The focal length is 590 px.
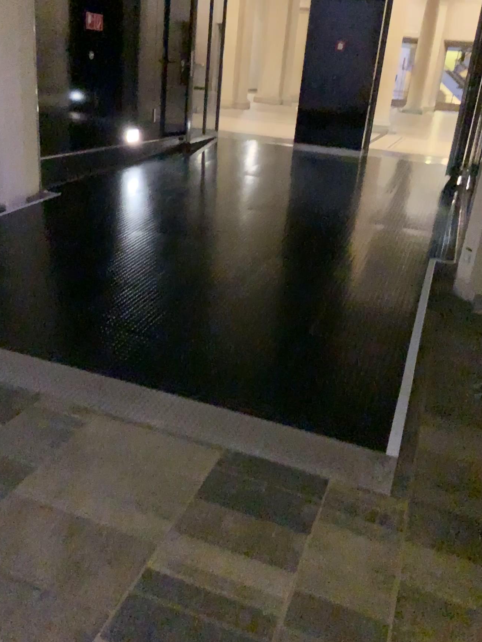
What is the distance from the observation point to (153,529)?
204cm

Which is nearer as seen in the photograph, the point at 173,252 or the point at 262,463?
the point at 262,463

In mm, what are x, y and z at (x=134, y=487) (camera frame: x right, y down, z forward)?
(-399, 626, 2223)

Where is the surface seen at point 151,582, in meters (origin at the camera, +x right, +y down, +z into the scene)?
(-0.28, 0.80, 1.83)

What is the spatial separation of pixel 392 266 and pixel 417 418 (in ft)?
6.65

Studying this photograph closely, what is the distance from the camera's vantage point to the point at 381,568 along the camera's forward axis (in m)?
1.97

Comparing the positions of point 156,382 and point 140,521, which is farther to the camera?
point 156,382

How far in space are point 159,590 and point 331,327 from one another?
83.5 inches

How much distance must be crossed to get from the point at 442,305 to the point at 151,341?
228 centimetres

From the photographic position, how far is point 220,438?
2.56 m

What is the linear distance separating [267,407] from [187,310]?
1.06 metres

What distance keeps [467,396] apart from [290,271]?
162 cm

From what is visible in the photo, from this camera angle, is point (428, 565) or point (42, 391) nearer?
point (428, 565)

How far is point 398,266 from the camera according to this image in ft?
15.3

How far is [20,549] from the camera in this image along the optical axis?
1.91 meters

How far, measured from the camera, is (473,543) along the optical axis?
212 centimetres

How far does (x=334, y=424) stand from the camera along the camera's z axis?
2.71 meters

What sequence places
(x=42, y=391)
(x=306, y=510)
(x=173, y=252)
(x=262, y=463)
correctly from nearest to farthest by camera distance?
(x=306, y=510) → (x=262, y=463) → (x=42, y=391) → (x=173, y=252)

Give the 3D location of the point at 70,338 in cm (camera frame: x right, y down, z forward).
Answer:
(-94, 10, 325)

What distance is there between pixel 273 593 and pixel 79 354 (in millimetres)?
1718

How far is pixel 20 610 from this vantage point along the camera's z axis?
1704mm

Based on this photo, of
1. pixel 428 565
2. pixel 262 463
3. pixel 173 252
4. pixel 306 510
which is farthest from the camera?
pixel 173 252

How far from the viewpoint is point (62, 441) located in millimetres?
2453
